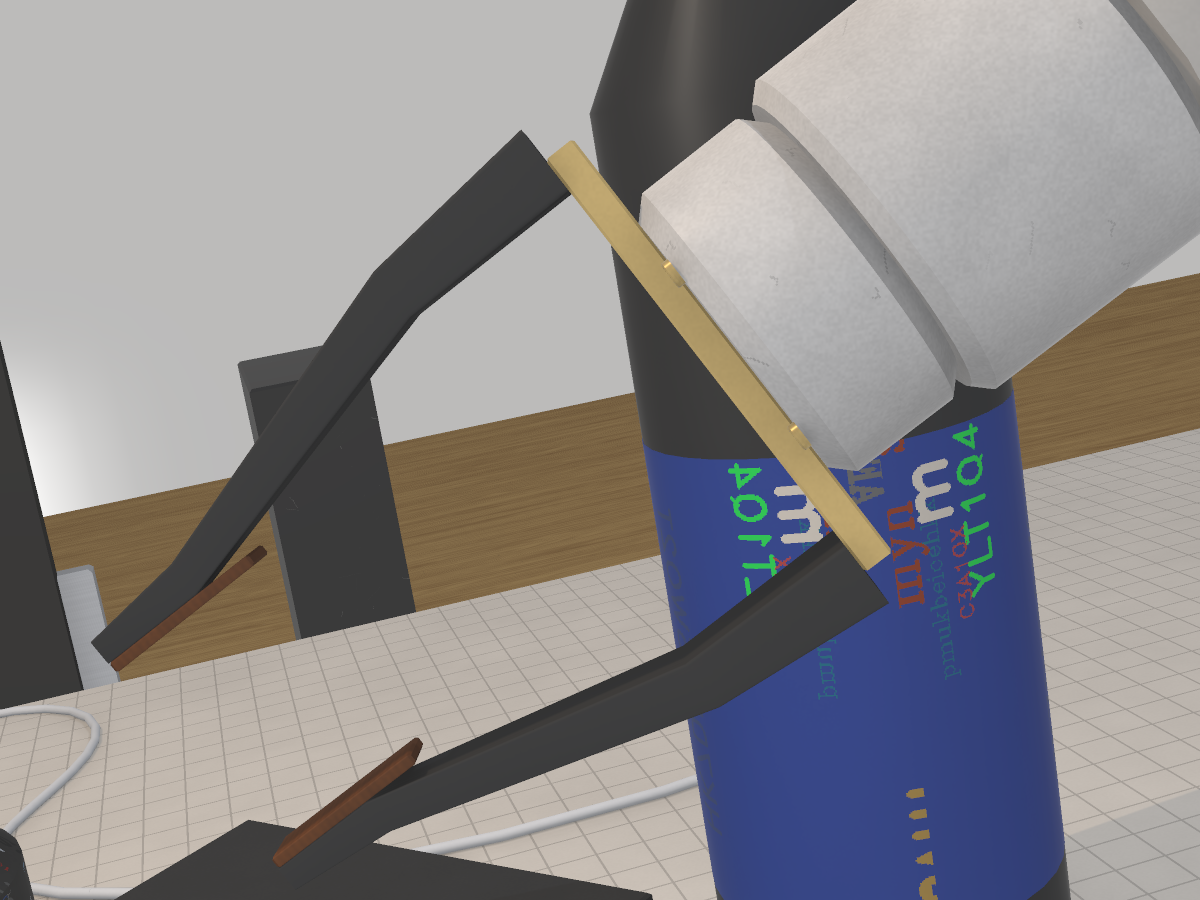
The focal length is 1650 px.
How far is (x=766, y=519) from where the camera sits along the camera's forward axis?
36.0cm

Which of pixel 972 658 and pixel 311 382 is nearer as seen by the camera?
pixel 311 382

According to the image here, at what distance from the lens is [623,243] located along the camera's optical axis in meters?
0.285

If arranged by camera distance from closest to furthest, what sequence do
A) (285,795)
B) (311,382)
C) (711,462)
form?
(311,382) < (711,462) < (285,795)

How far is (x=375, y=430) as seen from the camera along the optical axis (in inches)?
81.07

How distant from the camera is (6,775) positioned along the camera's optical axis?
0.697 m

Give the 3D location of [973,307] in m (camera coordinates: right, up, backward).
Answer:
(0.059, 0.023, -0.261)

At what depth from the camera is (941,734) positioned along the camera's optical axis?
1.203ft

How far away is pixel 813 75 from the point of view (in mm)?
268

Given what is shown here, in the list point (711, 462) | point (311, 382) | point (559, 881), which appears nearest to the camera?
point (311, 382)

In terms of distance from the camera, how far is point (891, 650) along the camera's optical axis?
36.1 centimetres

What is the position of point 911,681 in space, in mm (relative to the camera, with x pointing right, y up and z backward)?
(68, -51, -363)

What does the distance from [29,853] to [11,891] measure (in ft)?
1.209

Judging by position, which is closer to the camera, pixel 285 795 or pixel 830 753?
pixel 830 753

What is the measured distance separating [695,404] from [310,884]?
0.693 ft

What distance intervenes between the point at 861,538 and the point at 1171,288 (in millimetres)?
5241

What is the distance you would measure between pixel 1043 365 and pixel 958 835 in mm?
4154

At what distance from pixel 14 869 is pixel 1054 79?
0.210 meters

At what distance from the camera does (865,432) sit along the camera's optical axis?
0.274 meters

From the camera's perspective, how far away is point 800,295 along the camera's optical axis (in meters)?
0.261

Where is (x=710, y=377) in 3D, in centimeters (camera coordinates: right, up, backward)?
(2.4, 1.6, -35.8)

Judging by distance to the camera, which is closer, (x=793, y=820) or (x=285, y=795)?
(x=793, y=820)

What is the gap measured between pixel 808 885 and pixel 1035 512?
1.578ft
